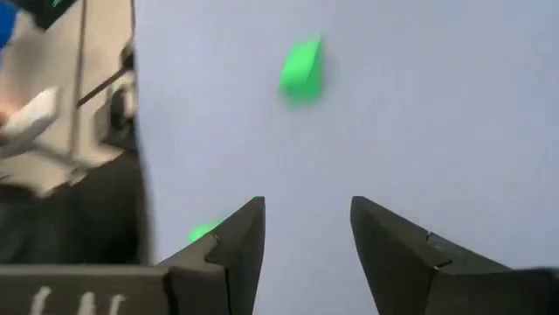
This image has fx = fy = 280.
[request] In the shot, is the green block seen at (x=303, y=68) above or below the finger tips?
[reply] Above
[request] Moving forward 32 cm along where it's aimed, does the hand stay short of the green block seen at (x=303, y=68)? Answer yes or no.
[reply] No
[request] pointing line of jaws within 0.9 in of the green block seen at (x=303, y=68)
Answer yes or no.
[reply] No
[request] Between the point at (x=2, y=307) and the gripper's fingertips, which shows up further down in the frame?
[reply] The point at (x=2, y=307)
